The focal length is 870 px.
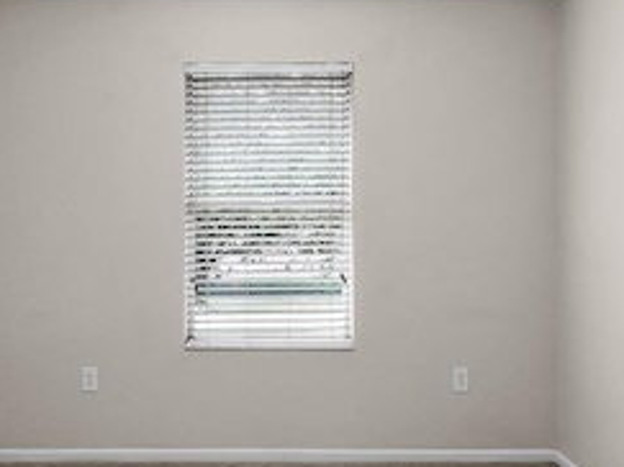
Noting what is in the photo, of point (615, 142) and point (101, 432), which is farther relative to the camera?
point (101, 432)

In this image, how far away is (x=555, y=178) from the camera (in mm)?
4522

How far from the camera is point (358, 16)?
14.7ft

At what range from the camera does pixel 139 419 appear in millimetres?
4454

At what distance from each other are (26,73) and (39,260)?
97 centimetres

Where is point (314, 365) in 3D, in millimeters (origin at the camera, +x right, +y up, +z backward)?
(9, -686, -4507)

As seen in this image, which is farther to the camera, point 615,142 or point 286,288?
point 286,288

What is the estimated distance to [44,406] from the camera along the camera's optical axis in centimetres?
444

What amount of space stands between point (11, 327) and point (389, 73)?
2.36m

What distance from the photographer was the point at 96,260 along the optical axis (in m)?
4.44

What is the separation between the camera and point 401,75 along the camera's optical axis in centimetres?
451

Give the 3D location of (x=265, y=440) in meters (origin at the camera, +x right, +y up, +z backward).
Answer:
(-0.24, -1.07, -4.49)

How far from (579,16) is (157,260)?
7.89 feet

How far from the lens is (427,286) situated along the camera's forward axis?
453cm

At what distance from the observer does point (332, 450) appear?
4.49 meters

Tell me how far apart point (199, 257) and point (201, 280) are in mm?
122

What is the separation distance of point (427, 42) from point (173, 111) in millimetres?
1365

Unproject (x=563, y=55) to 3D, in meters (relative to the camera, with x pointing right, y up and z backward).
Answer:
(1.27, 0.91, -4.44)

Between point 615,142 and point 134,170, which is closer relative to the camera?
point 615,142

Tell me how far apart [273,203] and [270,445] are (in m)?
1.25

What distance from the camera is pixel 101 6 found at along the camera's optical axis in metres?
4.43
